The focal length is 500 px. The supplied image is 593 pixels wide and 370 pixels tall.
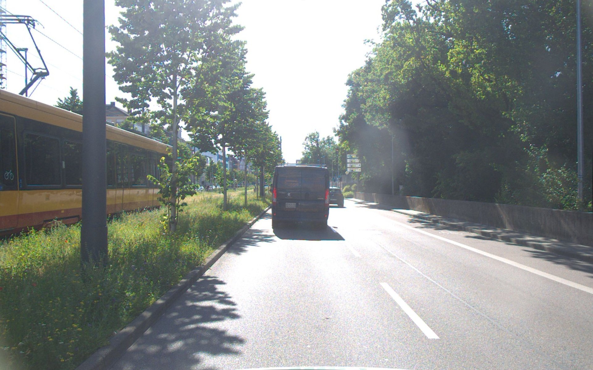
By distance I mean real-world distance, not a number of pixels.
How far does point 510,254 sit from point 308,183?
23.4 feet

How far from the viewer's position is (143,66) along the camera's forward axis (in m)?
12.6

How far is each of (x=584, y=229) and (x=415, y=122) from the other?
18430 millimetres

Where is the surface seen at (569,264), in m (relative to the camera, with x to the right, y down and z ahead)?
(5.42, 1.60, 10.11)

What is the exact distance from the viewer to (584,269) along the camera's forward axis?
9575 mm

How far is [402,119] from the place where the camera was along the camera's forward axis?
102 ft

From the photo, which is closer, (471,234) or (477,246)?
(477,246)

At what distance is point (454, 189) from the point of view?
26.3 metres

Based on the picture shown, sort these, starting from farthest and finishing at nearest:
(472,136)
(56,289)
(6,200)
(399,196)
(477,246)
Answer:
(399,196), (472,136), (477,246), (6,200), (56,289)

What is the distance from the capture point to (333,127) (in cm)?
4897

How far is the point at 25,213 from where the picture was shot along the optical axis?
11.4 meters

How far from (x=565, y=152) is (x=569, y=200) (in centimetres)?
373

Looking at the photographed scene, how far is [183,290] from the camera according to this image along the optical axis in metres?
6.84

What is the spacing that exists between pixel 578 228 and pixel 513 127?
645cm

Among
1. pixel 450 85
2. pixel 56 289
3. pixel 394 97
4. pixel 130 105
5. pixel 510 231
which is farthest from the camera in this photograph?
pixel 394 97

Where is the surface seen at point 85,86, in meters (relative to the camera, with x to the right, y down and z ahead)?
(-3.25, -1.37, 7.51)

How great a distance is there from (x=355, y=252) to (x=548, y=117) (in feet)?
30.8

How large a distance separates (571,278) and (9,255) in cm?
985

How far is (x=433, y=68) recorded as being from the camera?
77.2 feet

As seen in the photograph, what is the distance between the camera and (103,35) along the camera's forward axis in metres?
7.66

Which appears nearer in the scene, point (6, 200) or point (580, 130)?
point (6, 200)

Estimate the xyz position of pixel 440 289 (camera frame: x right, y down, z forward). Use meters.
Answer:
(2.10, 1.55, 7.52)
